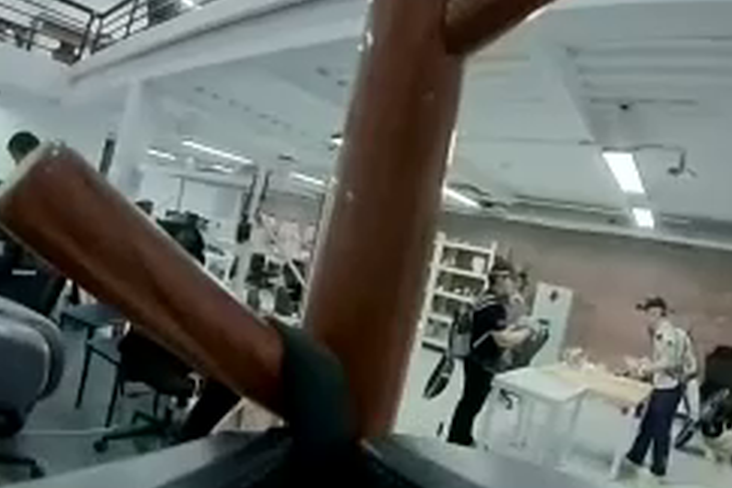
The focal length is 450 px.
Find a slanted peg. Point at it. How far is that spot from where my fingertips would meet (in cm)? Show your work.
Where the fingertips would meet: pixel (315, 425), depth ≈ 10.7 cm
Slanted peg: pixel (128, 260), depth ≈ 8.6 cm
Ahead = object depth − fingertip depth = 8.6 − 10.7 = -2.1 cm
Right of the fingertips ≈ -3.6 cm
Down from the fingertips ≈ -4.3 cm
Total distance = √(ahead² + right² + down²) = √((-2.1)² + (-3.6)² + (-4.3)²) = 6.0 cm
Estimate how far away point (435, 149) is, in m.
0.12
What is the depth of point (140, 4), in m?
4.98
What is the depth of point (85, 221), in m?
0.08
